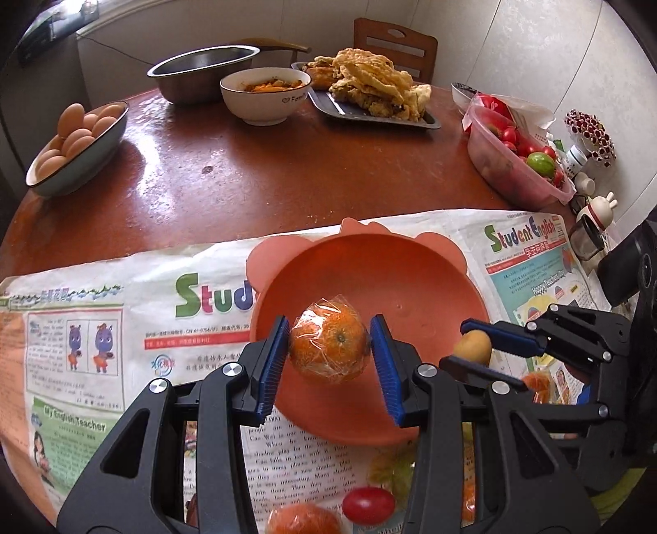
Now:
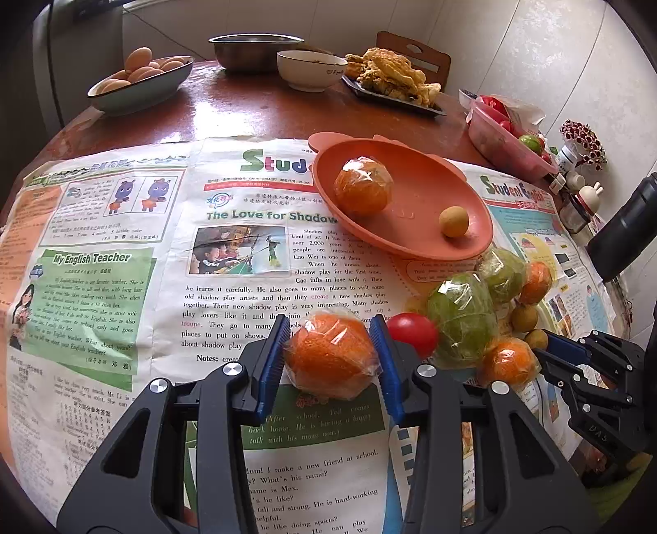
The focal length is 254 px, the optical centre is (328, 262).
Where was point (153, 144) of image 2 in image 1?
[90, 261]
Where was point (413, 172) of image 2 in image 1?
[396, 268]
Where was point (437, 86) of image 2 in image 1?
[427, 89]
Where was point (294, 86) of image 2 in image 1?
[247, 121]
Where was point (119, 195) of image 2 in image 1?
[72, 346]
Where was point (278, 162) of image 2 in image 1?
[217, 295]
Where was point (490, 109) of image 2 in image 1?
[492, 113]
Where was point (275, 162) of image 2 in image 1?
[214, 296]
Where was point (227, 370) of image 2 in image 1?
on the gripper
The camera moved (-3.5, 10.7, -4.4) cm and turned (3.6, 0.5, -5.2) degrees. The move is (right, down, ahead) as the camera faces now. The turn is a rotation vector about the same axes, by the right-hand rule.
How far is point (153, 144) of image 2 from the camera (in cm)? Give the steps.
In image 1: (90, 261)
Lens distortion: too large to triangulate
Estimated depth ~ 18.7 cm
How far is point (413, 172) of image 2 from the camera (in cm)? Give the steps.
In image 1: (396, 268)
Lens distortion: too large to triangulate
Estimated depth ~ 22.5 cm
